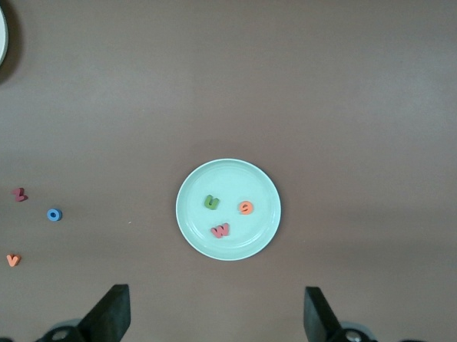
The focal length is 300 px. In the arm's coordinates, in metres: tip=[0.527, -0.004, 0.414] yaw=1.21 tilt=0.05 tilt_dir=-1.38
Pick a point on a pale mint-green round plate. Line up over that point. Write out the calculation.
Pale mint-green round plate: pixel (233, 180)
Going straight down, the gripper lands at: (240, 185)
Offset right in the picture ≈ -0.016 m
Offset up in the picture ≈ 0.010 m
Picture right, in the arm's axes = (cos(yaw), sin(yaw)) = (cos(1.21), sin(1.21)) = (0.353, 0.936)
Picture up, in the arm's axes = (-sin(yaw), cos(yaw)) = (-0.936, 0.353)
Move = offset right × picture right + offset up × picture up = -0.016 × (0.353, 0.936) + 0.010 × (-0.936, 0.353) = (-0.015, -0.011) m
Target = tip + move = (0.527, -0.004) + (-0.015, -0.011) = (0.512, -0.015) m
Distance to move = √((-0.015)² + (-0.011)²) = 0.019 m
Lined up to begin with (within 0.02 m)? 0.019 < 0.02, so yes
